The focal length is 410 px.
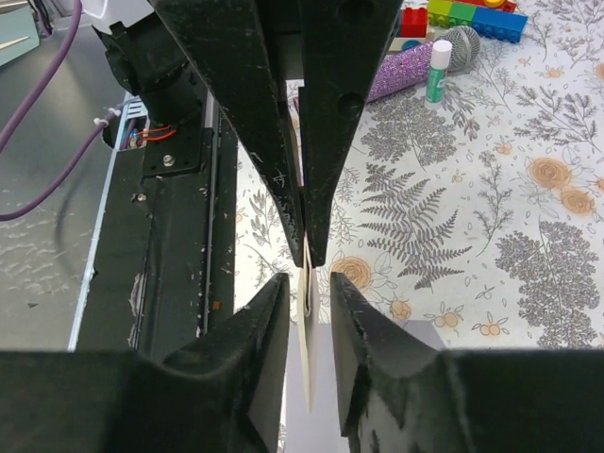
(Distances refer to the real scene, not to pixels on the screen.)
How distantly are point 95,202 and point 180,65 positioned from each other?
0.610 feet

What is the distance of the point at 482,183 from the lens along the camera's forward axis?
423 mm

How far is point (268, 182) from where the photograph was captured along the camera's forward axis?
5.52 inches

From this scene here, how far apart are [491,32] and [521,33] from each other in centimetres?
3.7

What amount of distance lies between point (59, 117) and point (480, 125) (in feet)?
1.813

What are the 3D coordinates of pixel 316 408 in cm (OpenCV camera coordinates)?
(1.2, 15.0, 33.3)

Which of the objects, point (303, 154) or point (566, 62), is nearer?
point (303, 154)

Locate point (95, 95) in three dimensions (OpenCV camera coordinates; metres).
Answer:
(-0.294, -0.186, 0.586)

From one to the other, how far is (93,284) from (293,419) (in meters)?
0.246

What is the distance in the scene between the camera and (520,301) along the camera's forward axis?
13.97 inches

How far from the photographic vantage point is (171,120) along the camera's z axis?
508mm

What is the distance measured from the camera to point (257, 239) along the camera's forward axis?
1.398 ft

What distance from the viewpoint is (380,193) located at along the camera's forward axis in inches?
17.09

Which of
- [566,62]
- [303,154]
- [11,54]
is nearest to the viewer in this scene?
[303,154]

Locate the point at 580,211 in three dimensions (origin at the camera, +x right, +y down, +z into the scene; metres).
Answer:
(0.274, -0.014, 0.391)

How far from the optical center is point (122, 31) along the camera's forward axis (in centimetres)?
39.5

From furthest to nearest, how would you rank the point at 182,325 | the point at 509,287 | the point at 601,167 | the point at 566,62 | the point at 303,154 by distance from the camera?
the point at 566,62 > the point at 601,167 > the point at 182,325 > the point at 509,287 > the point at 303,154

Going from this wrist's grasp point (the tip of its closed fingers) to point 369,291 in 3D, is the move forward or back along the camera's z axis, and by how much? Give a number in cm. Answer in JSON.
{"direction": "forward", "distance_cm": 23.0}

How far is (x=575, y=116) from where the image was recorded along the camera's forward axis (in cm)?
45.2

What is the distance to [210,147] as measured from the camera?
49.9 centimetres

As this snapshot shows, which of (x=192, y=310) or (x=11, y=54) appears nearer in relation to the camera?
(x=192, y=310)

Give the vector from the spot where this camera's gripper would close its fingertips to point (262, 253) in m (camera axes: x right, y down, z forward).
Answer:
(-0.042, 0.007, 0.267)

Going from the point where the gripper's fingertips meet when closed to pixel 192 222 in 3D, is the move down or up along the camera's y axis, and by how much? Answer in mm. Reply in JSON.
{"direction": "up", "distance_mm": 25}

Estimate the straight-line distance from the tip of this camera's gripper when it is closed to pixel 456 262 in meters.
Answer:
0.274

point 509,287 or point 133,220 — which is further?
point 133,220

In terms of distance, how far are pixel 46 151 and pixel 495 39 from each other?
611 millimetres

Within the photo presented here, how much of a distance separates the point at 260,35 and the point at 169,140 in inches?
17.45
